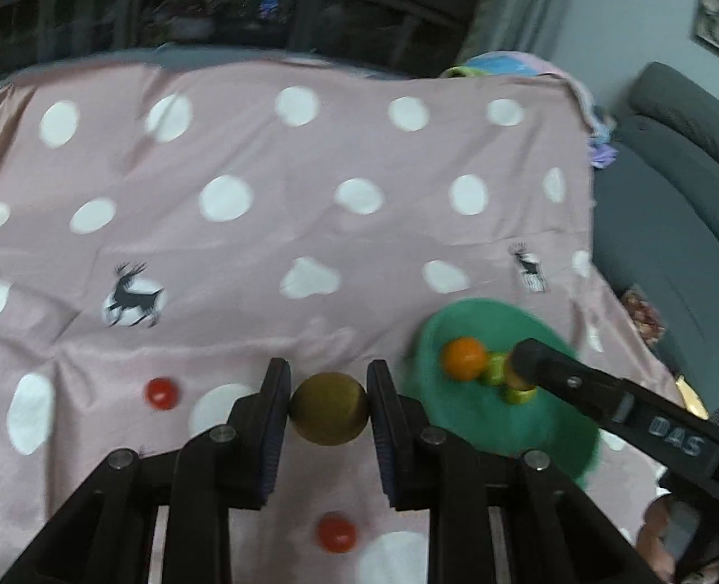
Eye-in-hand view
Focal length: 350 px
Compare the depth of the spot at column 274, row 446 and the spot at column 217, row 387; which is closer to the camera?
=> The spot at column 274, row 446.
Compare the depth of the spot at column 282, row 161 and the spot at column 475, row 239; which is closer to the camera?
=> The spot at column 282, row 161.
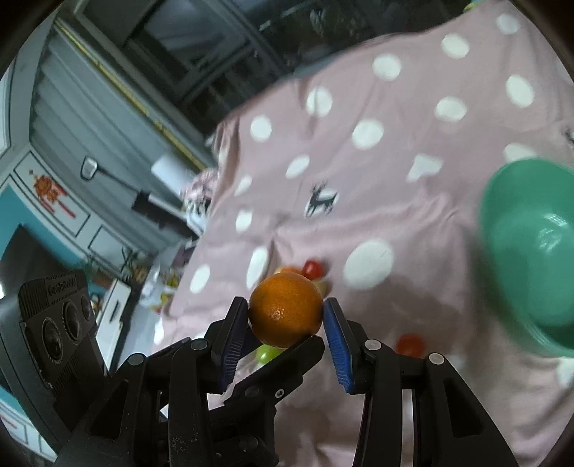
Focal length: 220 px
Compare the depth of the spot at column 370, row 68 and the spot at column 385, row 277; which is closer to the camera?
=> The spot at column 385, row 277.
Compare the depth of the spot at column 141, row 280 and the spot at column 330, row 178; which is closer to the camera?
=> The spot at column 330, row 178.
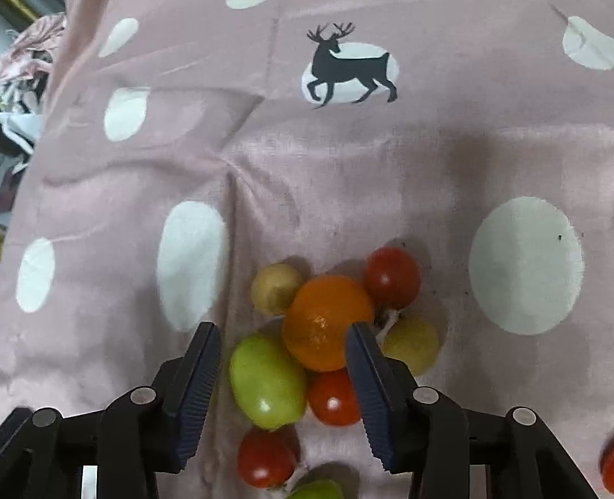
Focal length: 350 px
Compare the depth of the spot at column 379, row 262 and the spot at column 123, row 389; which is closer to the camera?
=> The spot at column 379, row 262.
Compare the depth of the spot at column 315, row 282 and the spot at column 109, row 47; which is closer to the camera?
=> The spot at column 315, row 282.
